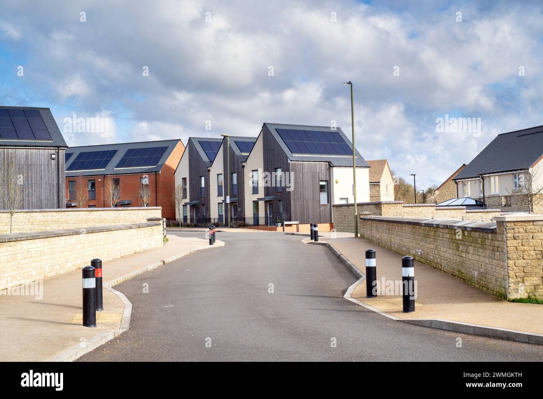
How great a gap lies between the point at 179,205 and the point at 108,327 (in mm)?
53017

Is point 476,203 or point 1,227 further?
point 476,203

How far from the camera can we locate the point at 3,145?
33594 mm

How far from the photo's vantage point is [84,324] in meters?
8.20

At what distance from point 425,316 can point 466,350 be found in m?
1.97

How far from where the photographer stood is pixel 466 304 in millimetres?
9430

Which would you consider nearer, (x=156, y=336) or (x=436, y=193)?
(x=156, y=336)

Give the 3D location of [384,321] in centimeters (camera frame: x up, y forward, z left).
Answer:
(-197, 851, -181)

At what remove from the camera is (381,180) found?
252ft

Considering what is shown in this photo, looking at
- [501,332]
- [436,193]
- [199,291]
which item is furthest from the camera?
[436,193]

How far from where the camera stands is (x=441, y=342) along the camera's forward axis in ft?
22.9

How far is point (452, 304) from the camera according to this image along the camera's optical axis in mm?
9461

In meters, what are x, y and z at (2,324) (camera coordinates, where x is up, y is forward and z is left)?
(-1.93, 8.20, 4.17)

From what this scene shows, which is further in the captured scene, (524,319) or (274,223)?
(274,223)

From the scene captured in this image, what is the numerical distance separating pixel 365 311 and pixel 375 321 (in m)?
0.92

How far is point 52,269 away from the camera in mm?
13836

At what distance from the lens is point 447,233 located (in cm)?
1319

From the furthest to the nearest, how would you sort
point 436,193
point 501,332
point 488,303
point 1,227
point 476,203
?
point 436,193 > point 476,203 > point 1,227 > point 488,303 > point 501,332

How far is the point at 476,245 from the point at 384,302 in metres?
2.42

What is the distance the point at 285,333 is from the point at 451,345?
2.25 metres

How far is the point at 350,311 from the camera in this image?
9555mm

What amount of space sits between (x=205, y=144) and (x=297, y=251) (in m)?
41.3

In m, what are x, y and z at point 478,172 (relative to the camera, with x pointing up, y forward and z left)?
(2.70, 53.09, -20.80)
